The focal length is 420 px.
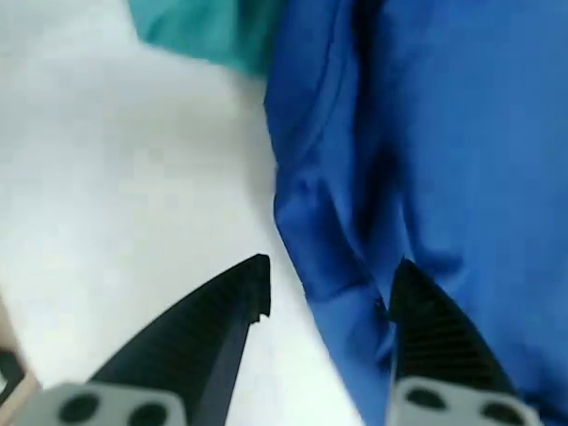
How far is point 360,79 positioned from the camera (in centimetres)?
16.9

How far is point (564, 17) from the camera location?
0.16 meters

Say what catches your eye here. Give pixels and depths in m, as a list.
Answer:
- teal shirt [204, 22]: 0.157 m
- blue shirt [452, 125]: 0.172 m

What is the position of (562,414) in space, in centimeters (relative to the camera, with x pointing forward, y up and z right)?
(20.5, -9.9, 13.6)

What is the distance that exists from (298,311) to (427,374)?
0.346ft

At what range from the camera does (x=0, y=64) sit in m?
0.16

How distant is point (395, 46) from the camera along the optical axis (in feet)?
0.53

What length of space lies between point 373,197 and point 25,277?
0.15m

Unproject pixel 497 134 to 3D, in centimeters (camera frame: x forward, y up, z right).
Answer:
(17.5, 3.3, 8.9)

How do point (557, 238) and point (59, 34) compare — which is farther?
point (557, 238)

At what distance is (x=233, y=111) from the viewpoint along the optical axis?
16.6cm

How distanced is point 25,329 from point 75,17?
0.13 meters

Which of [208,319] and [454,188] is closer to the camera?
[208,319]

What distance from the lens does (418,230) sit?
0.592 ft

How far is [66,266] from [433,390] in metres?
0.15

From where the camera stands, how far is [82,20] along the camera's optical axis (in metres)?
0.16

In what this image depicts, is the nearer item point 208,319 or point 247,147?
point 208,319

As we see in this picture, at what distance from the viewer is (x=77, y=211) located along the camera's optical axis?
0.17m
